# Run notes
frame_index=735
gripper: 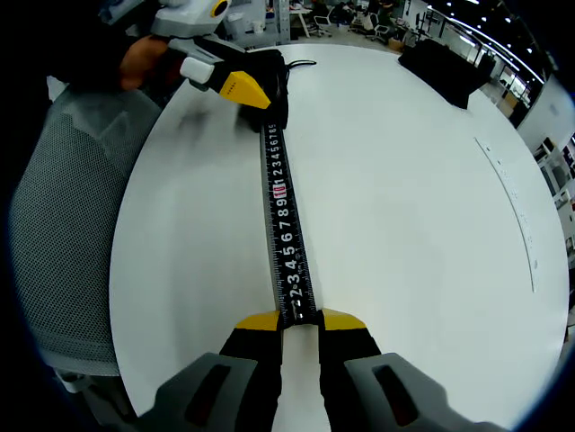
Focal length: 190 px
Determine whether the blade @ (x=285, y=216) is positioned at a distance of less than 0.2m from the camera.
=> Yes
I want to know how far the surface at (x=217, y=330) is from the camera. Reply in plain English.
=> It's about 0.12m away.
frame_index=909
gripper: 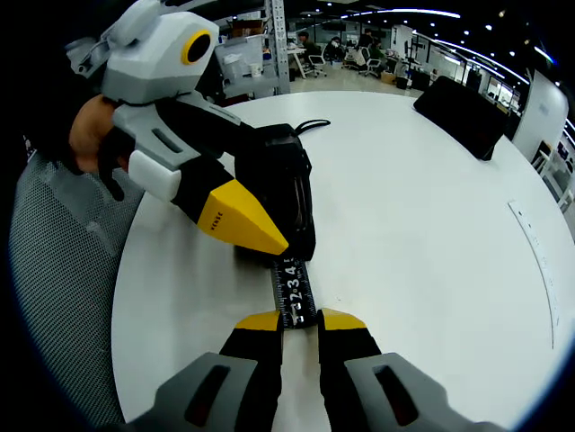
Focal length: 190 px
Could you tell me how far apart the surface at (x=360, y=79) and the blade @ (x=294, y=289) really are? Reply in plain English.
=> Roughly 4.67m.
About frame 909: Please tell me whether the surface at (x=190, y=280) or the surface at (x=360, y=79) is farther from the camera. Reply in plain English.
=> It's the surface at (x=360, y=79).
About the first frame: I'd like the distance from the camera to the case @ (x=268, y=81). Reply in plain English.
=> I'd estimate 0.15m.
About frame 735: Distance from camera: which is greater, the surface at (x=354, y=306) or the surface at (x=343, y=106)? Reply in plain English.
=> The surface at (x=343, y=106).
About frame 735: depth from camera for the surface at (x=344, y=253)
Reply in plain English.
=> Around 0.14m.
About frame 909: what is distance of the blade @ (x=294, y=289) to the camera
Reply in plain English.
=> 0.12m, roughly.
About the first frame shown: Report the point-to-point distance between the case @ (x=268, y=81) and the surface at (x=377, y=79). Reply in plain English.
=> roughly 0.25m
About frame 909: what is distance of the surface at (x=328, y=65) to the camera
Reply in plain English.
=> 3.83m.
